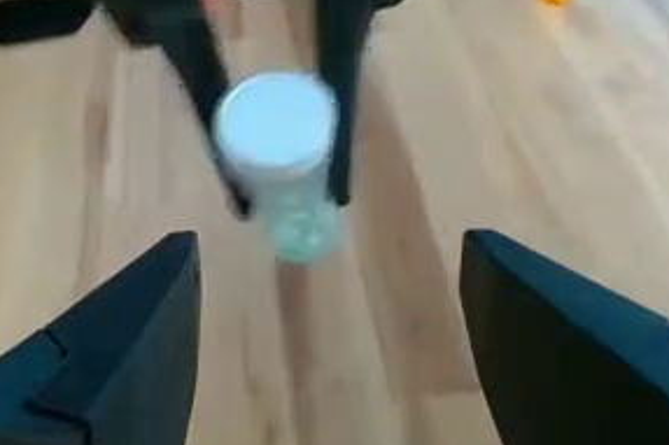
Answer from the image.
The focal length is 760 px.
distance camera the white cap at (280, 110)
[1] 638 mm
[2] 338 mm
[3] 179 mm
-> [3] 179 mm
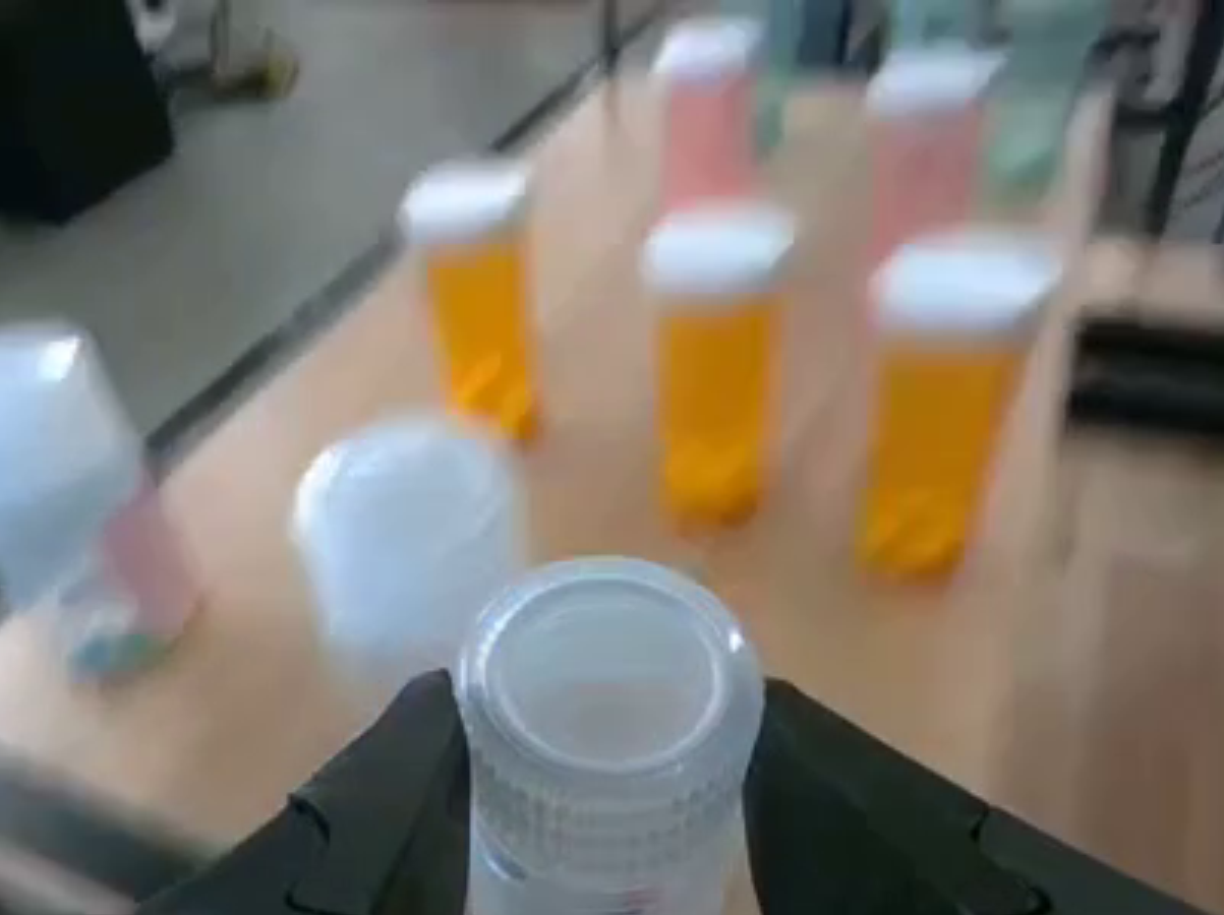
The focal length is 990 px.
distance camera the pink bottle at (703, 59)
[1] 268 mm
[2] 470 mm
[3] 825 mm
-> [1] 268 mm
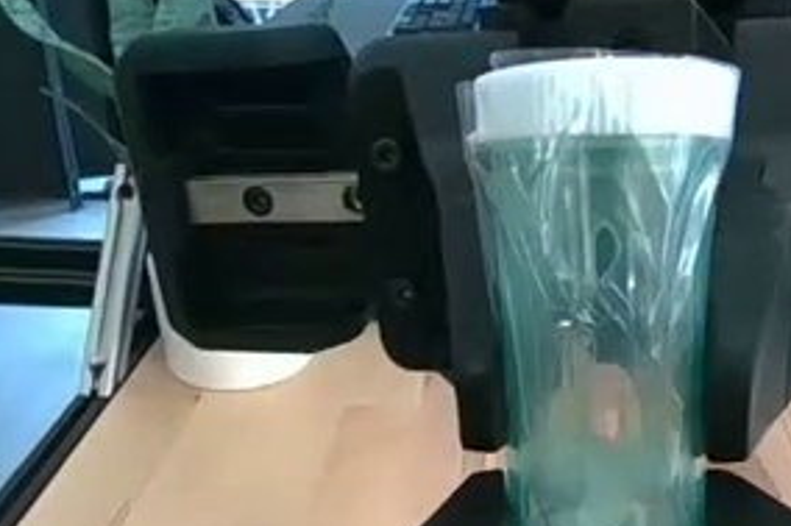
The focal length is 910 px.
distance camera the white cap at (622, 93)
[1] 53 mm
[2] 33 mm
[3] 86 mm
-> [3] 86 mm
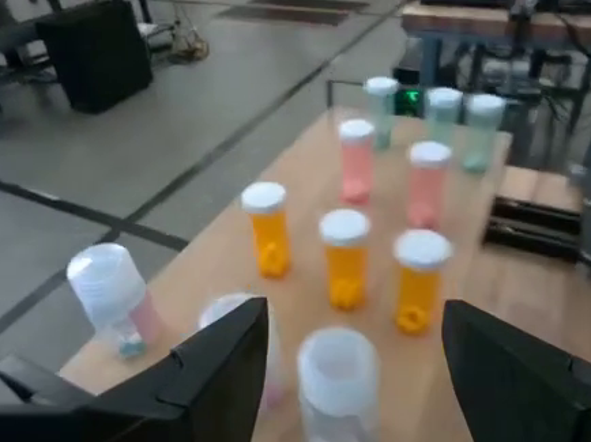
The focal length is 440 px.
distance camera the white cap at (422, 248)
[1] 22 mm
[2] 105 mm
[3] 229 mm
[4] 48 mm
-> [3] 229 mm
